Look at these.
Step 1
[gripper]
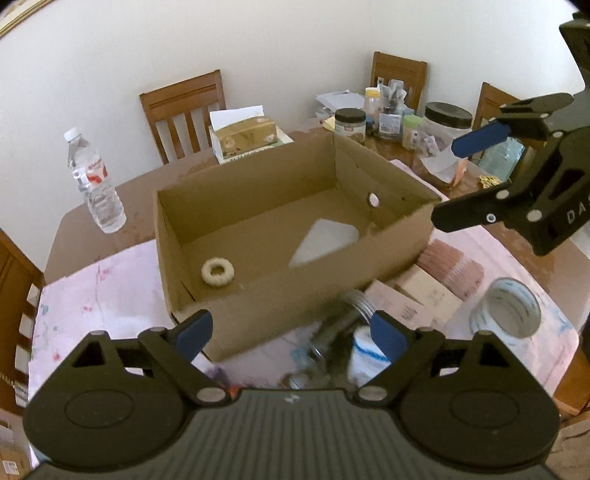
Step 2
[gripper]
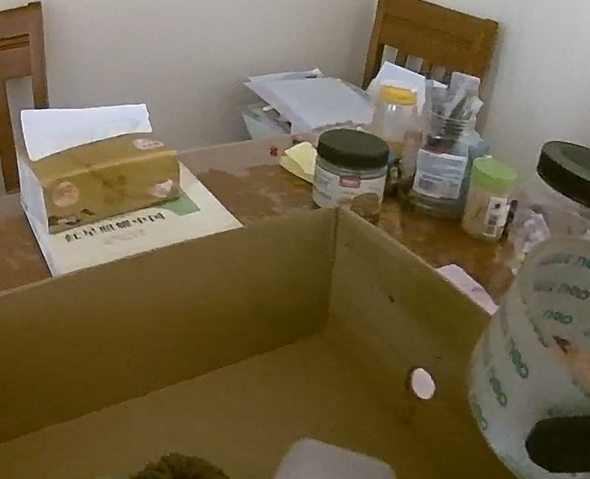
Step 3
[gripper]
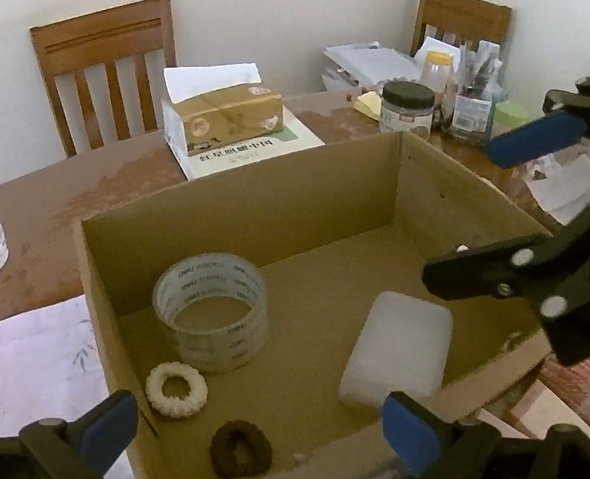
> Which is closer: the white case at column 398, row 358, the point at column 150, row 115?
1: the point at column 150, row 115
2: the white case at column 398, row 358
2
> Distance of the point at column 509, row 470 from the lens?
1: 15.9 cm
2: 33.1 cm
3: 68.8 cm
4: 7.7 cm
4
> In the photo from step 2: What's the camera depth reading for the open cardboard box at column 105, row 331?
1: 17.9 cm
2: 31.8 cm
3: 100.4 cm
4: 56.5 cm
2
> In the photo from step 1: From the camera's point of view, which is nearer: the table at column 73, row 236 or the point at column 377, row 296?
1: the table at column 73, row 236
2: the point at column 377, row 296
2
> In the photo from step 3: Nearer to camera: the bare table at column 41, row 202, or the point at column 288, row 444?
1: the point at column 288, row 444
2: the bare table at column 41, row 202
1
